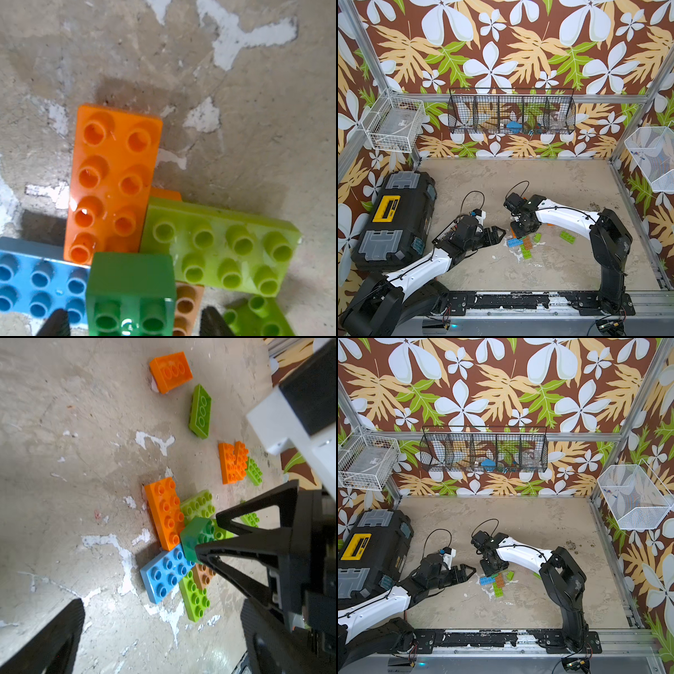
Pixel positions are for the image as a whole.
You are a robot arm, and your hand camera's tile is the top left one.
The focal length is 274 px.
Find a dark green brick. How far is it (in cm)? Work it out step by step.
Position in the image: (129, 305)
Edges: (85, 308), (175, 308)
Size in pixels = 175 - 85 = 90 px
Physical size ~ 3.1 cm
Depth = focal length * physical size / size in pixels = 274 * 3.1 / 90 = 9.4 cm
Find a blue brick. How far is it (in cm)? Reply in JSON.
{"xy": [36, 279], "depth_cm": 12.2}
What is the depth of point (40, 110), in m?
0.119
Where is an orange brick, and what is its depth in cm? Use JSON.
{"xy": [114, 183], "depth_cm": 10.6}
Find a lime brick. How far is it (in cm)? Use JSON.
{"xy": [220, 250], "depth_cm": 11.3}
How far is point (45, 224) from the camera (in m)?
0.137
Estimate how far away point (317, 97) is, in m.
0.113
